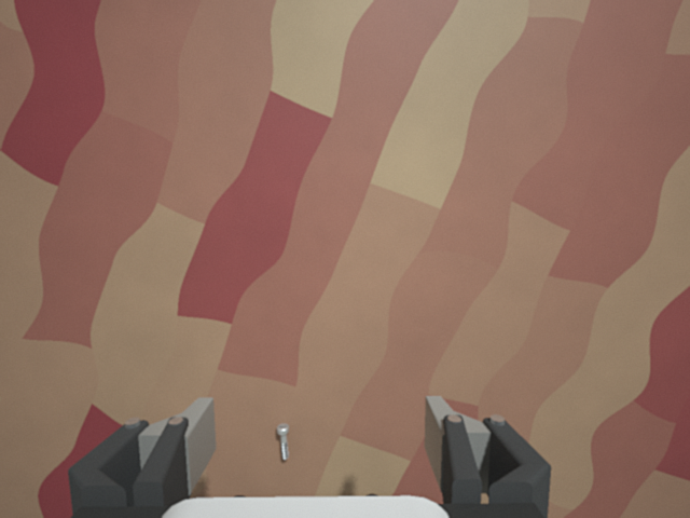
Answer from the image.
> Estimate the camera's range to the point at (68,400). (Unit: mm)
231 millimetres from the camera.
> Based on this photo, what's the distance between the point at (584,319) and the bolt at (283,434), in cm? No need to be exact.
Roughly 20 centimetres in a straight line.
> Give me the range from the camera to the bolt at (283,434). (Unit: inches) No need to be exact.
That's 9 inches.
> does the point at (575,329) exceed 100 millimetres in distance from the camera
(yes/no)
Yes.
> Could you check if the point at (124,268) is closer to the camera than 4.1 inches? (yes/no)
No.
